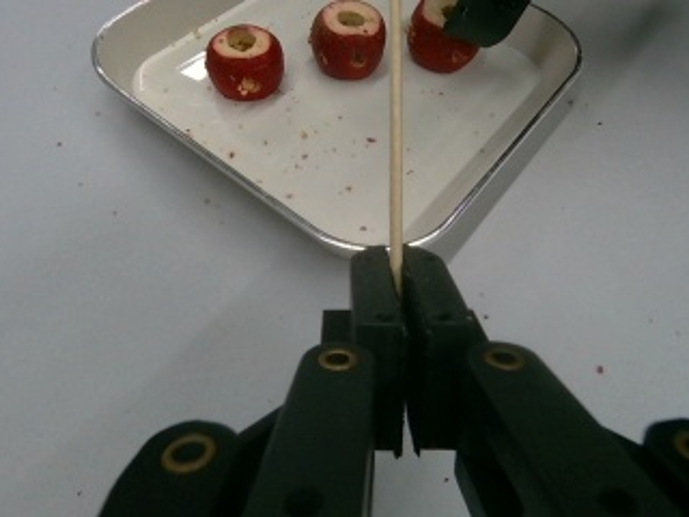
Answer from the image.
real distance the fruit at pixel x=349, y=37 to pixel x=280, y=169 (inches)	2
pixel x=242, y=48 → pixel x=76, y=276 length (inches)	4
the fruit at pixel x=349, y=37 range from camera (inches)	7
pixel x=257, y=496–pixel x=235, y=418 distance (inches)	3
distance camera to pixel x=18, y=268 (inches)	6
